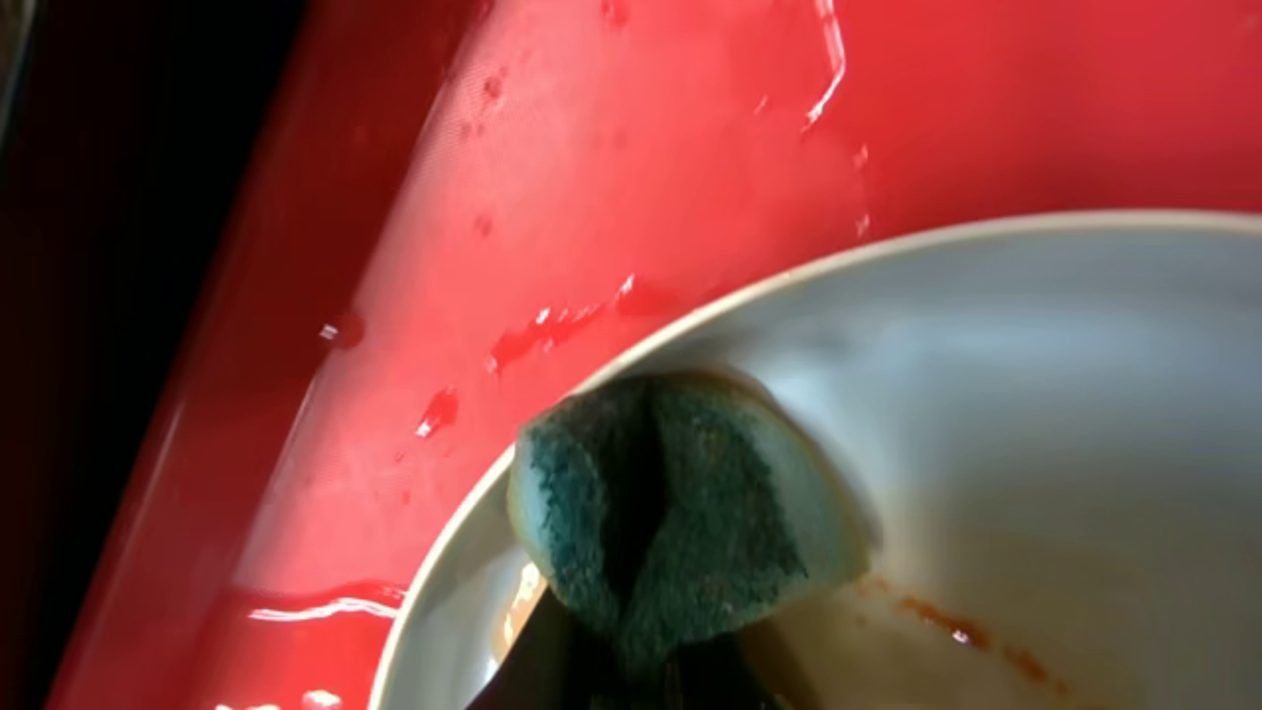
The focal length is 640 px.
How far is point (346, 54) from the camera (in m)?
0.096
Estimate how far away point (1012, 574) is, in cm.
9.0
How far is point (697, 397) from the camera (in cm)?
8.2
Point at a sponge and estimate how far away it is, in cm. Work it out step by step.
Location: (681, 505)
Edges: (613, 384), (744, 626)
Size in the image = sqrt((744 - 613)^2 + (626 - 384)^2) = 275 px
Actual size ≈ 3.2 cm
Distance from the camera = focal length * actual size / size in the image = 640 * 3.2 / 275 = 7.4 cm
